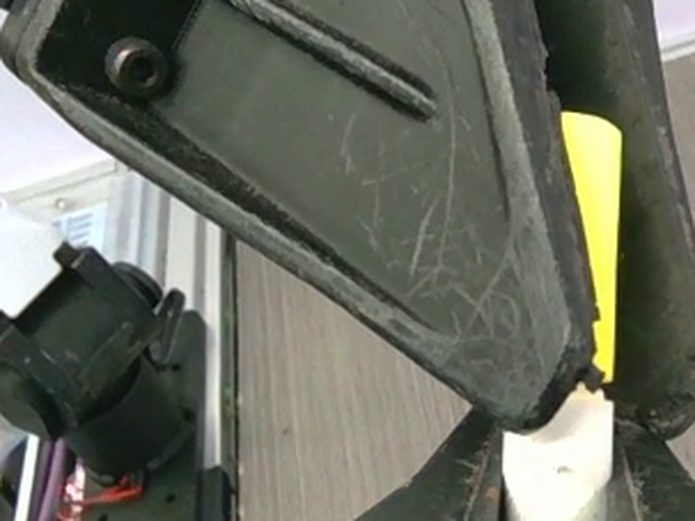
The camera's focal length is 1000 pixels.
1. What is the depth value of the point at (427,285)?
10.6cm
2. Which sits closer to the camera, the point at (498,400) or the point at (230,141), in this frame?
The point at (498,400)
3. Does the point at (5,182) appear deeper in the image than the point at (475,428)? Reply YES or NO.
YES
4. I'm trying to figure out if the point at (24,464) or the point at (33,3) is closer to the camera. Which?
The point at (33,3)
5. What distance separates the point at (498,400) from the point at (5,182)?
84.1cm
